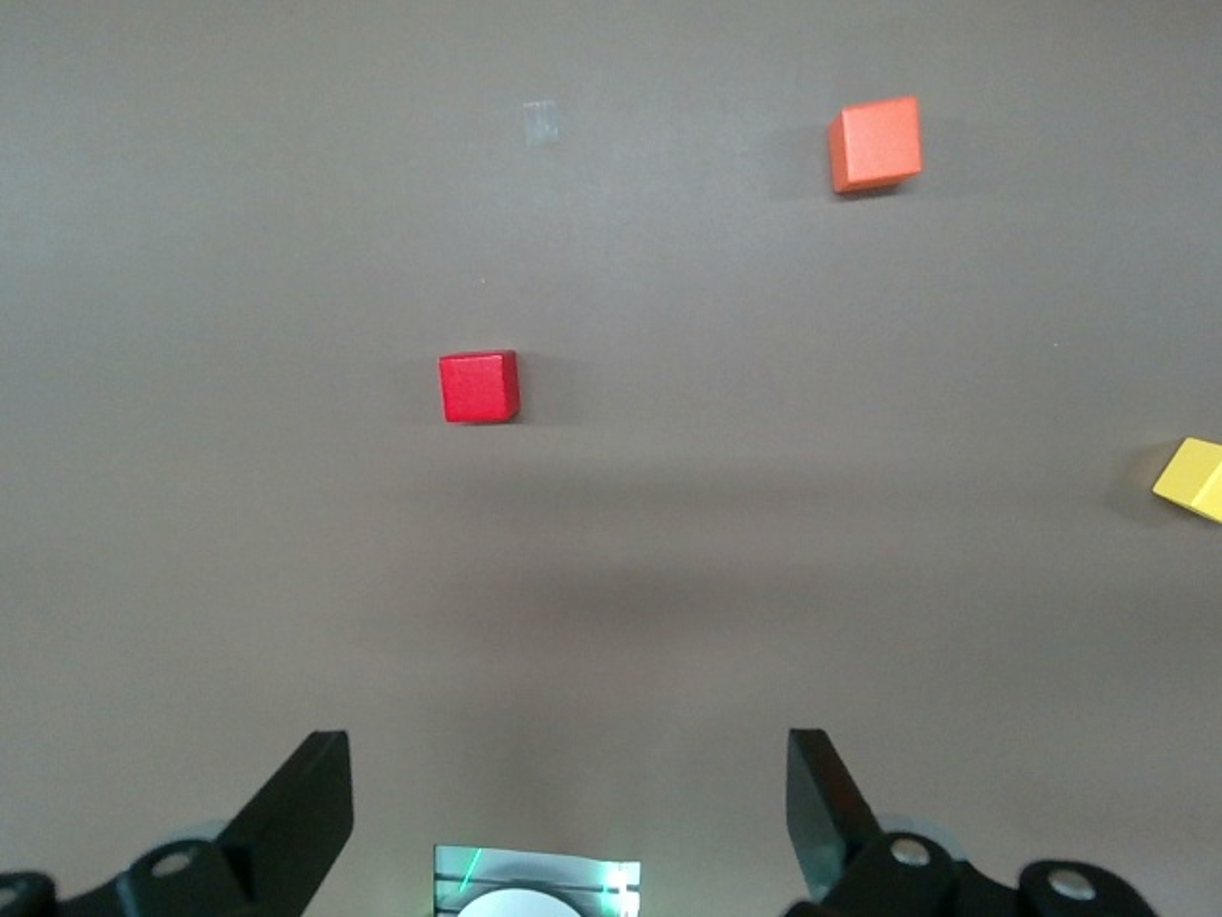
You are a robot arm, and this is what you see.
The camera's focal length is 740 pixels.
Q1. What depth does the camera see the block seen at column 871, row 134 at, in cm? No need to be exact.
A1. 50cm

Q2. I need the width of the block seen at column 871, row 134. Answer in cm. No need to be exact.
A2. 6cm

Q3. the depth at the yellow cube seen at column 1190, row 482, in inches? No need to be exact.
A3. 22in

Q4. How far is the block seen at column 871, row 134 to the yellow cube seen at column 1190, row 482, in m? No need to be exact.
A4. 0.35m

